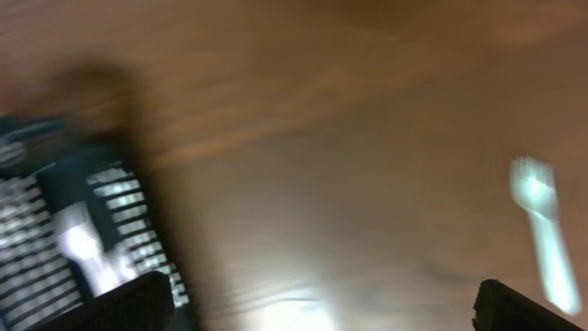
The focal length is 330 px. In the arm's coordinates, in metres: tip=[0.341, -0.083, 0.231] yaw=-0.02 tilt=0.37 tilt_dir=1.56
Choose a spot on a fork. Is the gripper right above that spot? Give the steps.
Fork: at (531, 171)
Where the gripper would land: (323, 201)
Offset right in the image ≈ 0.211 m
Offset up in the image ≈ 0.031 m
Image right, in the arm's axes = (cos(yaw), sin(yaw)) = (cos(-0.02), sin(-0.02)) = (1.000, -0.020)
Image up, in the arm's axes = (-sin(yaw), cos(yaw)) = (0.020, 1.000)
Move = offset right × image right + offset up × image up = 0.211 × (1.000, -0.020) + 0.031 × (0.020, 1.000) = (0.212, 0.027) m
Target = tip + move = (0.341, -0.083) + (0.212, 0.027) = (0.553, -0.056) m
Distance to move = √(0.212² + 0.027²) = 0.214 m
Lined up (within 0.02 m)? 0.214 ≥ 0.02, so no
